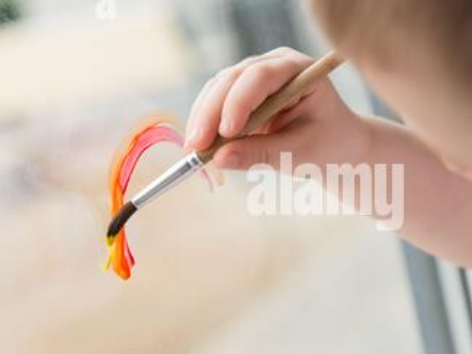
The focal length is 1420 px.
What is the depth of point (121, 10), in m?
0.76
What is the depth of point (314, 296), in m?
0.99
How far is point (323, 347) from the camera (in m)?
1.01
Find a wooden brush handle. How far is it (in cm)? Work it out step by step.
Pixel: (279, 100)
Edges: (201, 160), (337, 57)
Size in the image = √((337 − 201)² + (160 − 57)²) = 171 px
True size ≈ 7.9 cm
Distance from the camera = focal length × true size ÷ size in the image = 1420 × 7.9 ÷ 171 = 65.6 cm
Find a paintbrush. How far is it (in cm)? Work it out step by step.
Pixel: (220, 141)
Edges: (106, 234), (339, 57)
Size in the image = √((339 − 106)² + (234 − 57)²) = 293 px
True size ≈ 13.6 cm
Distance from the camera = focal length × true size ÷ size in the image = 1420 × 13.6 ÷ 293 = 65.9 cm
